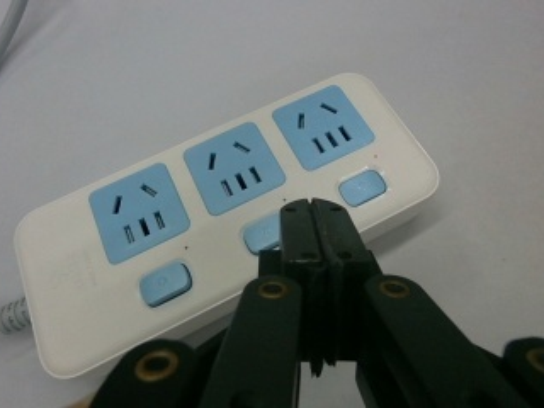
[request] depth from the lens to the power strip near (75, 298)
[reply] Around 0.137 m.
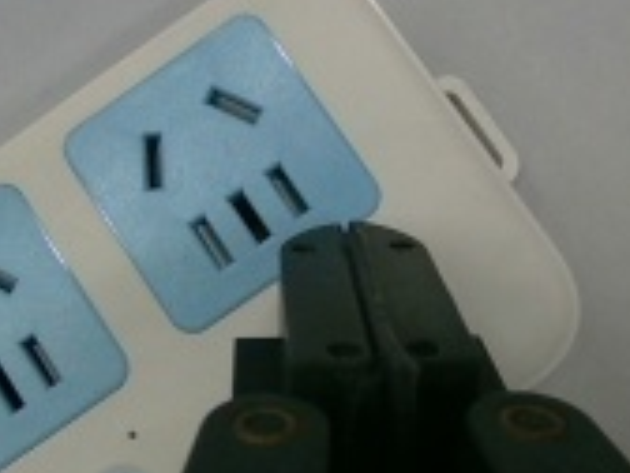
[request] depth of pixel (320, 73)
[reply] Around 0.115 m.
